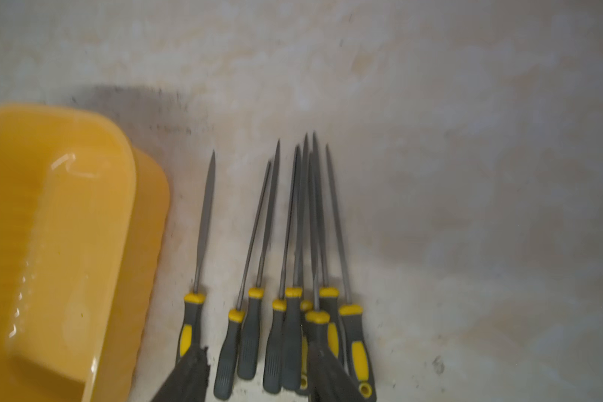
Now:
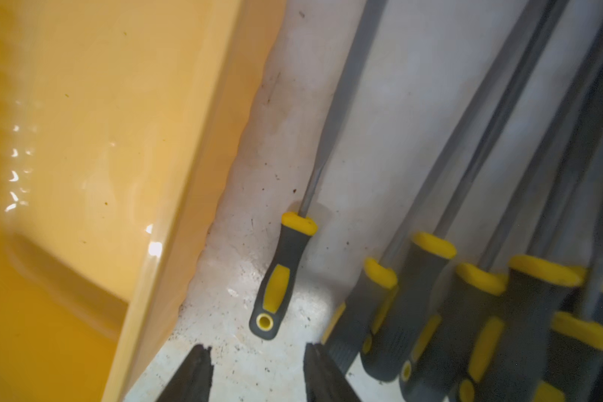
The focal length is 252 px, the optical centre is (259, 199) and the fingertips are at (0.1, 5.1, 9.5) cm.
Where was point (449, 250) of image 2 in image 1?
[260, 293]
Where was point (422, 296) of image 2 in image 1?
[254, 322]
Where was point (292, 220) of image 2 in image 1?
[188, 297]
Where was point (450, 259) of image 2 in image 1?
[261, 298]
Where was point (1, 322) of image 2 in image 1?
out of view
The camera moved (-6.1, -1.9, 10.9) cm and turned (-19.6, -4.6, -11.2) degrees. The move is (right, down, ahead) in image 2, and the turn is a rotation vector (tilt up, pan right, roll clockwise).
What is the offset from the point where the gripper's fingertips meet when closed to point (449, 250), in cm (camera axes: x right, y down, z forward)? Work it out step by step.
In image 1: (260, 293)
Lens distortion: small
Corrected for the turn = (260, 293) rotated by (19.6, 4.6, 11.2) degrees = (271, 204)
Disparity in x = 271 - 449 = -178 px
Pixels from centre = 271 - 259 = 12 px
Depth = (focal length × move right - pixels from centre × move ahead) / disparity = (252 × (-6.1) - 12 × 10.9) / (-178) = (-1537.2 - 130.8) / (-178) = -1668 / (-178) = 9.4 cm
Right of the camera = (x - centre x) × depth / focal length = (449 - 259) × 9.4 / 252 = 7.1 cm
Down from the camera = (y - centre y) × depth / focal length = (250 - 199) × 9.4 / 252 = 1.9 cm
Offset = (right, down, depth) - fingertips = (7.1, 1.9, 9.4) - (0.1, 5.1, 9.5) = (7.0, -3.2, -0.1) cm
Between the fingers? no
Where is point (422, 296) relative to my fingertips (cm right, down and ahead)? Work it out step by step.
In image 1: (254, 322)
Lens distortion: small
Corrected for the turn = (254, 322) rotated by (19.6, 4.6, 11.2) degrees = (260, 227)
Disparity in x = 260 - 422 = -162 px
Pixels from centre = 260 - 259 = 1 px
Depth = (focal length × move right - pixels from centre × move ahead) / disparity = (252 × (-6.1) - 1 × 10.9) / (-162) = (-1537.2 - 10.9) / (-162) = -1548.1 / (-162) = 9.6 cm
Right of the camera ≈ 6.2 cm
Down from the camera ≈ 3.4 cm
Offset = (right, down, depth) - fingertips = (6.2, 3.4, 9.6) - (0.1, 5.1, 9.5) = (6.1, -1.7, 0.1) cm
Between the fingers? no
